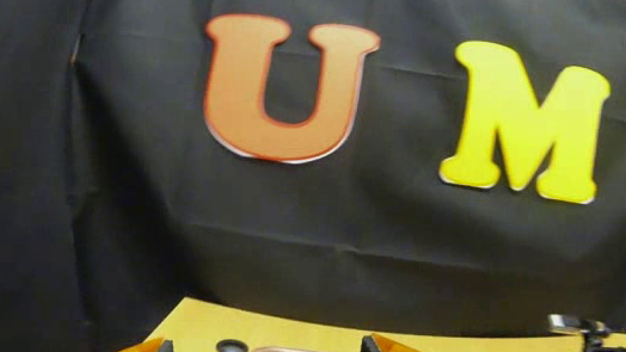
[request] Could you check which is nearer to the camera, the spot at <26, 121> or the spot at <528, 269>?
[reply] The spot at <26, 121>.
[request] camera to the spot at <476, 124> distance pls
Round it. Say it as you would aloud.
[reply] Twenty-three inches.
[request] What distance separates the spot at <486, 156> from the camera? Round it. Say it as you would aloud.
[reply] Twenty-three inches.
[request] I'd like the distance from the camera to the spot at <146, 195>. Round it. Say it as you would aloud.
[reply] Twenty-four inches.
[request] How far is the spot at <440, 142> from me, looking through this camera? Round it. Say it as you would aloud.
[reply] Twenty-three inches.
